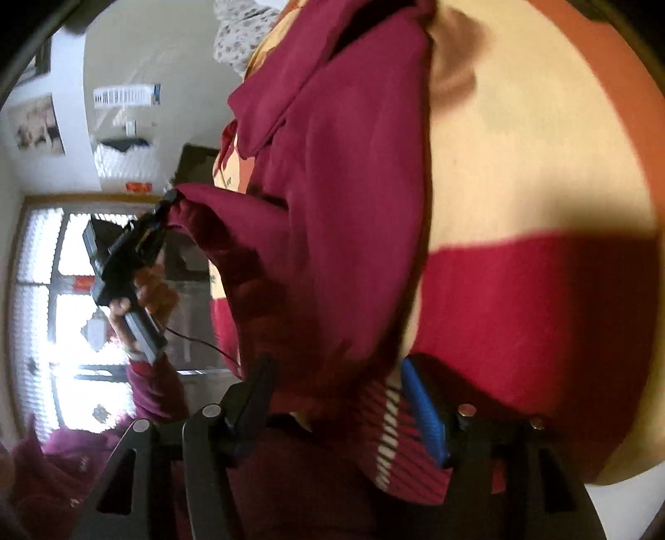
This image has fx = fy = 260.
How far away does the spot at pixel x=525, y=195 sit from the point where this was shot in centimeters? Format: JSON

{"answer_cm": 7.7}

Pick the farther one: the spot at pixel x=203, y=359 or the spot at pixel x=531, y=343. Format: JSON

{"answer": "spot at pixel x=203, y=359"}

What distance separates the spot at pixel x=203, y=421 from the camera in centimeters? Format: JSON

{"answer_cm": 7.2}

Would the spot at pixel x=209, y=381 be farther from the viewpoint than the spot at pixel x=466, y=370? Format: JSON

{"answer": true}

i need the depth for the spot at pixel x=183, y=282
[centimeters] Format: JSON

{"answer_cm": 231.3}

